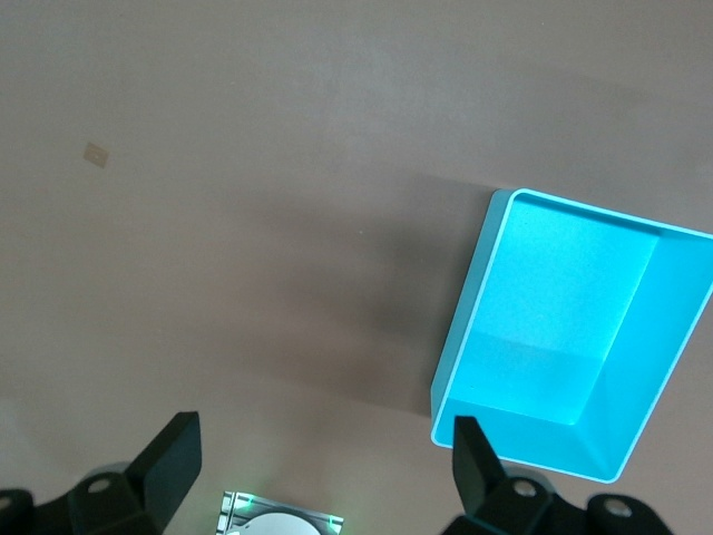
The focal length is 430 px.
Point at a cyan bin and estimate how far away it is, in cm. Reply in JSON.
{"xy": [468, 323], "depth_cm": 47.1}
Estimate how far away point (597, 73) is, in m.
0.495
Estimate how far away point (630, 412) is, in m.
0.514
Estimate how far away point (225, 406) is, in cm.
64.0
